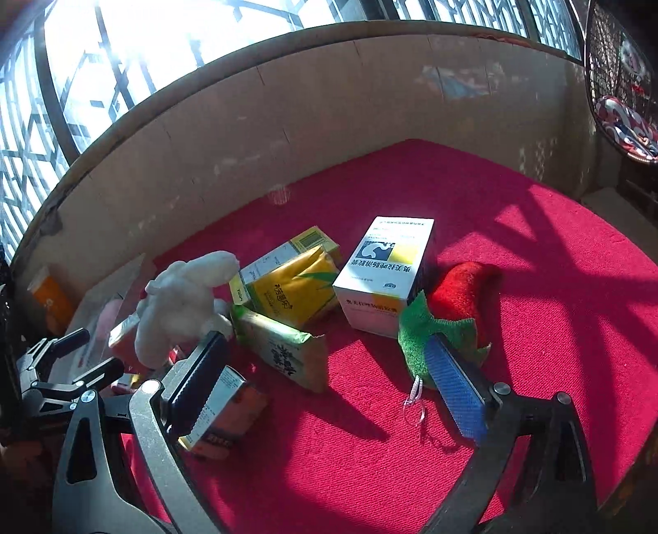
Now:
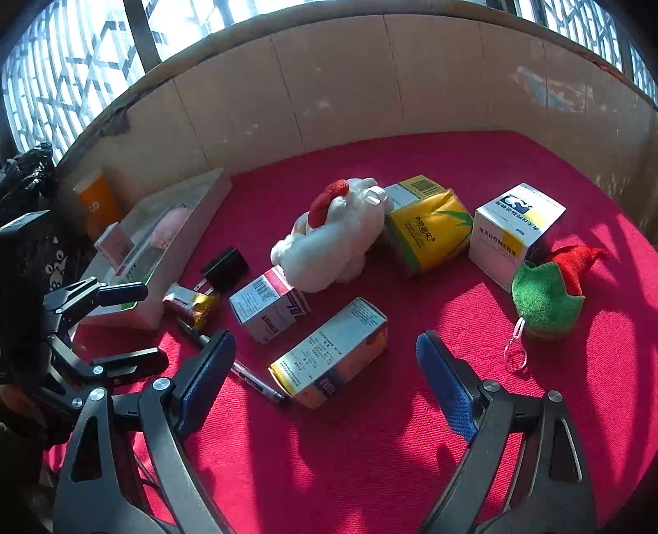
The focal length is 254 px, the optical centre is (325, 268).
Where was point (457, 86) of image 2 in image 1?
[344, 113]
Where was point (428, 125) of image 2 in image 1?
[324, 162]
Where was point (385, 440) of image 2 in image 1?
[279, 482]
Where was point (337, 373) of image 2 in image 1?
[219, 429]
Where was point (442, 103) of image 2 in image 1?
[332, 135]
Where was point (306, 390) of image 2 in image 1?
[198, 446]
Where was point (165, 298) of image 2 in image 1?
[112, 384]
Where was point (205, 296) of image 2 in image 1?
[137, 377]
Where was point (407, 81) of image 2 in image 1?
[293, 125]
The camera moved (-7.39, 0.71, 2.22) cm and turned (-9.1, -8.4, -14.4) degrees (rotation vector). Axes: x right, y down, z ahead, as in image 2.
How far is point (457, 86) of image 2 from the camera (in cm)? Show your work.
Same point in image 1: (344, 113)
Lens distortion: too large to triangulate
Depth by eye: about 33.7 cm
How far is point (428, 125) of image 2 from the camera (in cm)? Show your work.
Same point in image 1: (324, 162)
Lens distortion: too large to triangulate
Depth by eye: about 40.0 cm
